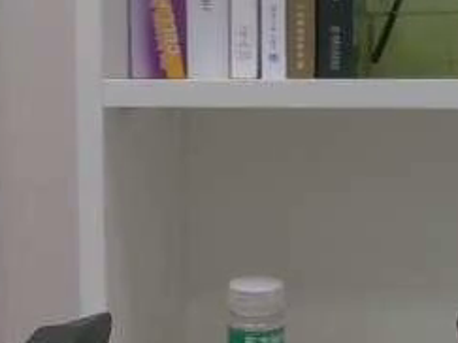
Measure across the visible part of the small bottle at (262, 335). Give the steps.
Actual span ≈ 3.8 cm
Edges: (229, 332), (284, 337)
Span in pixels = √((284 - 229)² + (337 - 332)²) = 55 px
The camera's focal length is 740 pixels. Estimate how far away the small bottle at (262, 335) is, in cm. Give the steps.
Distance = focal length · actual span / span in pixels = 740 · 3.8 / 55 = 51.1 cm
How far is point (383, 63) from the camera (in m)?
0.577
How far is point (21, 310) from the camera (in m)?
0.780
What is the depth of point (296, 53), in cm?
52.0
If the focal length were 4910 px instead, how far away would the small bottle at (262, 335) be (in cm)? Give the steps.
Distance = focal length · actual span / span in pixels = 4910 · 3.8 / 55 = 339.2 cm
